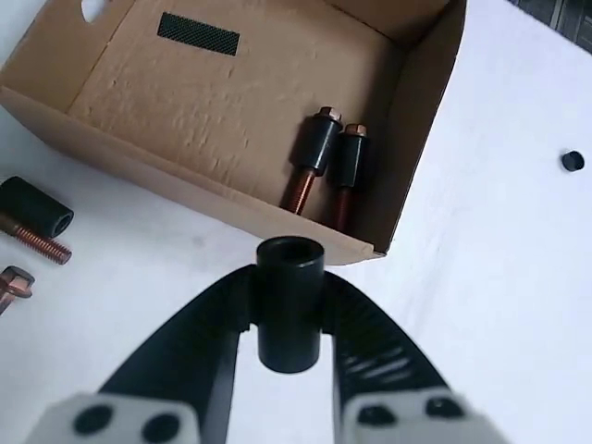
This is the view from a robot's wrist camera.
the point at column 462, row 18 to the black cylindrical sleeve at column 289, row 325 depth separation: 12.7 cm
